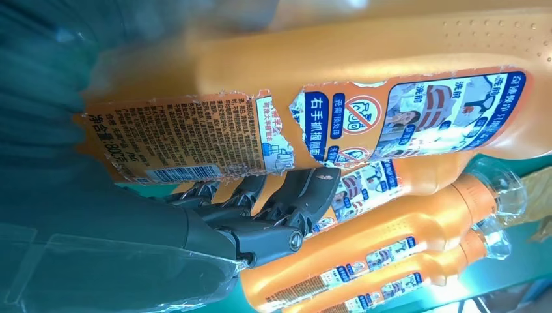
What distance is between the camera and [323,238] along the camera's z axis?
0.911 feet

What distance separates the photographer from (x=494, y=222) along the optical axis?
0.36 meters

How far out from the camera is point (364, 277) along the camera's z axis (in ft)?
1.11

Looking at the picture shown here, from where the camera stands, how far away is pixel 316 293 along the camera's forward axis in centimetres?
29.6

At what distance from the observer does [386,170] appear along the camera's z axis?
0.21m
